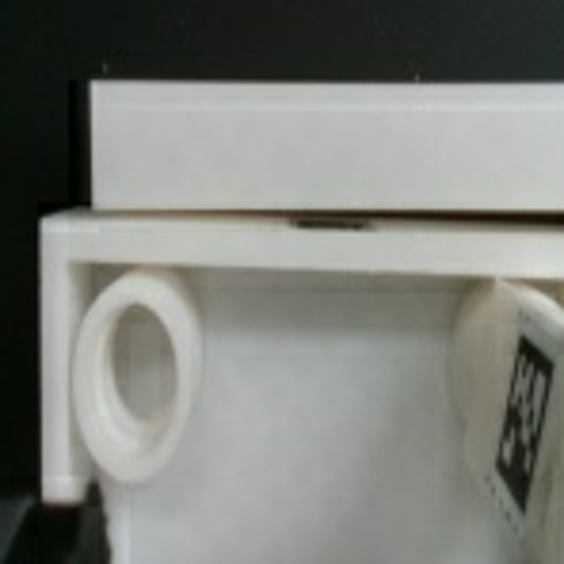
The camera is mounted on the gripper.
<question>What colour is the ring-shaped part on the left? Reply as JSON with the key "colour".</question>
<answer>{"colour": "white"}</answer>
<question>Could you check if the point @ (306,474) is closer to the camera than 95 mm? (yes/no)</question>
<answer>no</answer>
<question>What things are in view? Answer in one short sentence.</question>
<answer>There is a white frame with raised edges, a white ring-shaped part, a white piece bearing a black-and-white tag, and a white bar along the top.</answer>
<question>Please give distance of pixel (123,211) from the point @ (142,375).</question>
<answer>approx. 38 mm</answer>
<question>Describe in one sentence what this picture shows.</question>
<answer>A white, open structure with raised edges holds a round ring-like part on the left and a piece with a black-and-white printed tag on the right, against a dark background.</answer>
